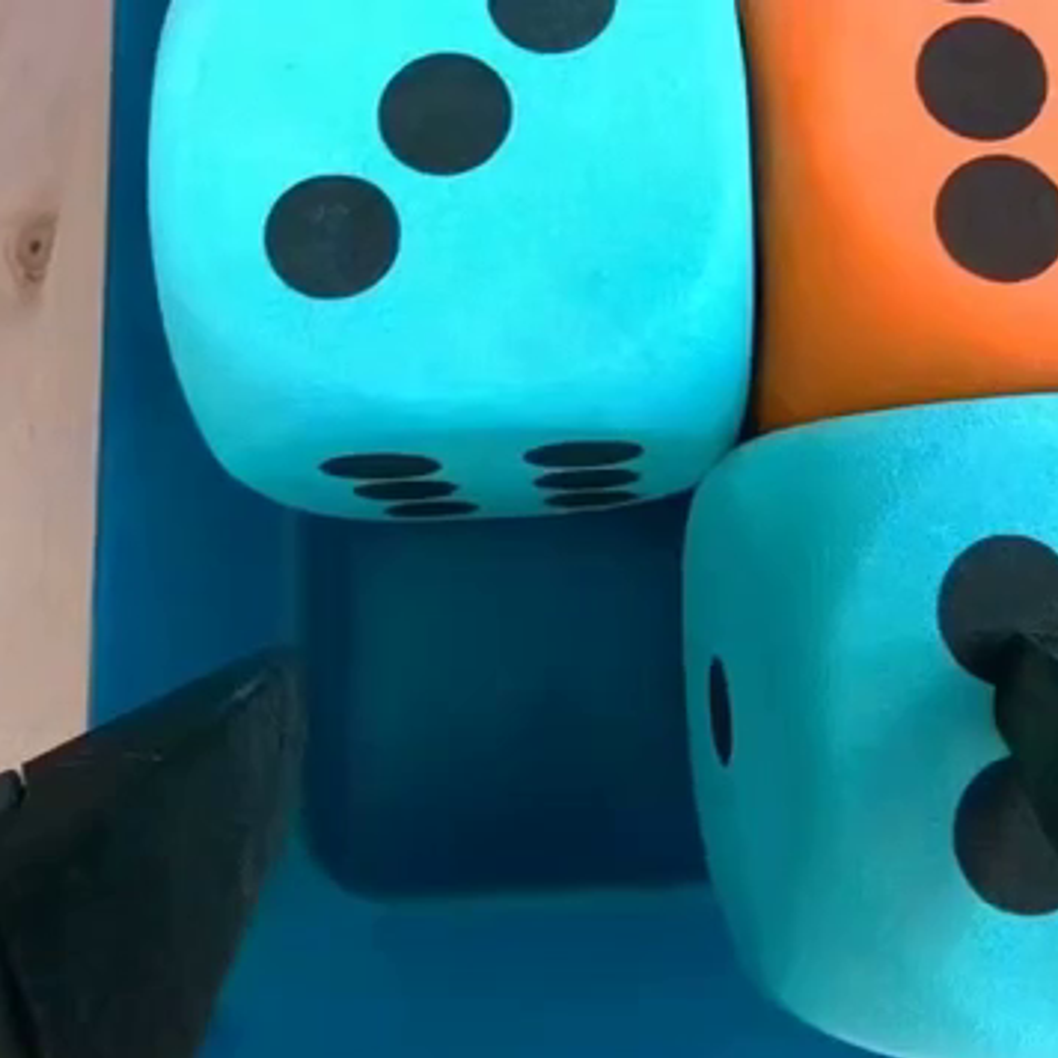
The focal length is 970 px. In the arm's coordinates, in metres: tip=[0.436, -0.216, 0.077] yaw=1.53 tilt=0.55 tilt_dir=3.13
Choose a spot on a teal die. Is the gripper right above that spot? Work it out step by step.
Teal die: pixel (875, 759)
Going straight down, the gripper lands at: (650, 702)
Gap right in the image ~ 0.020 m
Gap up in the image ~ -0.007 m
Image right, in the arm's axes = (cos(yaw), sin(yaw)) = (cos(1.53), sin(1.53)) = (0.041, 0.999)
Image up, in the arm's axes = (-sin(yaw), cos(yaw)) = (-0.999, 0.041)
Move = gap right * image right + gap up * image up = 0.020 * (0.041, 0.999) + (-0.007) * (-0.999, 0.041) = (0.008, 0.020) m
Target = tip + move = (0.436, -0.216) + (0.008, 0.020) = (0.444, -0.196) m
Distance to move = sqrt(0.008**2 + 0.020**2) = 0.022 m
Lined up (within 0.02 m)? 0.022 >= 0.02, so no
